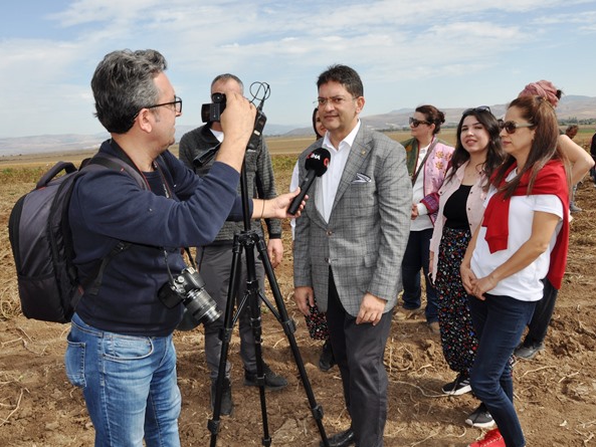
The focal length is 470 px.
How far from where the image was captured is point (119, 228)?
1.95 metres

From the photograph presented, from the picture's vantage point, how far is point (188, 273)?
2.27 meters

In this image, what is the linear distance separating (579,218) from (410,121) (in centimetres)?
767

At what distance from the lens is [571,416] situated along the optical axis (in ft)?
12.6

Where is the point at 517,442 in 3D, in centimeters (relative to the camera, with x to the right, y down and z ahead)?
(146, 146, 314)

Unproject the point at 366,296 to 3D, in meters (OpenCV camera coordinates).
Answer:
(0.44, 0.47, 3.04)

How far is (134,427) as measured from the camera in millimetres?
2281

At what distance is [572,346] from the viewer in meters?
4.90

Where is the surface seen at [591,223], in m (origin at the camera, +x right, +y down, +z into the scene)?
(6.31, 0.00, 10.11)

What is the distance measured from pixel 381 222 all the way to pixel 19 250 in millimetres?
2056

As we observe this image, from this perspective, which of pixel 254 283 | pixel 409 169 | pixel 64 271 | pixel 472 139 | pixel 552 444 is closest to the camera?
pixel 64 271

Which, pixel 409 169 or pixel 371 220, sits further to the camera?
pixel 409 169

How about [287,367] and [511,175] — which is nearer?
[511,175]

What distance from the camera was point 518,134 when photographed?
3.02m

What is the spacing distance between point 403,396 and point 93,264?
125 inches

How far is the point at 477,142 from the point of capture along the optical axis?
415cm

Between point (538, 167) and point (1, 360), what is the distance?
5529 mm

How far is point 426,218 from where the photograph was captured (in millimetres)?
5291

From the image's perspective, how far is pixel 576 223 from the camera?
409 inches

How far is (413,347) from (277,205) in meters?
2.91

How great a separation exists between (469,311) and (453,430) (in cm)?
97

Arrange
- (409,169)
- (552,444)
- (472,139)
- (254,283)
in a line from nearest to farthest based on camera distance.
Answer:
(254,283) → (552,444) → (472,139) → (409,169)

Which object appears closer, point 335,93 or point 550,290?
point 335,93
